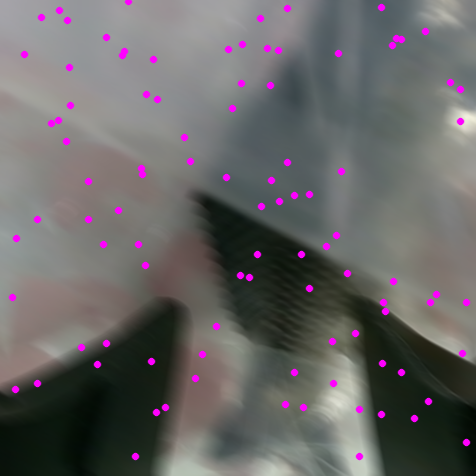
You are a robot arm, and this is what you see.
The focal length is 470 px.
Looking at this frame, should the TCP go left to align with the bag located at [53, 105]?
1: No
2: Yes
2
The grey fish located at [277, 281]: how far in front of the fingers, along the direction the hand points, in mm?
8mm
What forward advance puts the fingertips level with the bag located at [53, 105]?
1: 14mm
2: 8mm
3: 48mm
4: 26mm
4
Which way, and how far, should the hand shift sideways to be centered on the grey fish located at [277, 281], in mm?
3mm right
